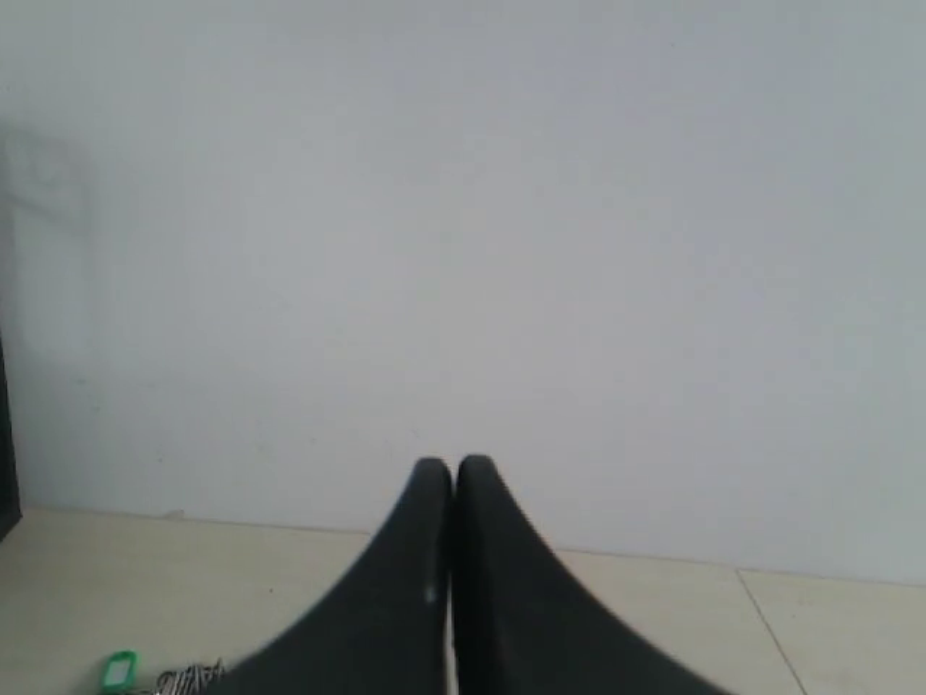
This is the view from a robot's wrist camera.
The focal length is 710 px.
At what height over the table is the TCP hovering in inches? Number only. 16.2
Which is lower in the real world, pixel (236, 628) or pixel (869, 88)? pixel (236, 628)
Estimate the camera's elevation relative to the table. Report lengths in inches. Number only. 19.1
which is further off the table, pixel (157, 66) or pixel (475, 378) pixel (157, 66)
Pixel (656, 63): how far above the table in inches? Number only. 19.1
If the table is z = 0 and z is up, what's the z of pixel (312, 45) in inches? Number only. 18.4
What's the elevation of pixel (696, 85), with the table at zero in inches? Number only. 18.6
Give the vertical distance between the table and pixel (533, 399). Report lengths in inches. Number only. 6.8
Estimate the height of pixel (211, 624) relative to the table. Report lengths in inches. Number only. 0.0
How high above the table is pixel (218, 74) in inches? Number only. 17.2
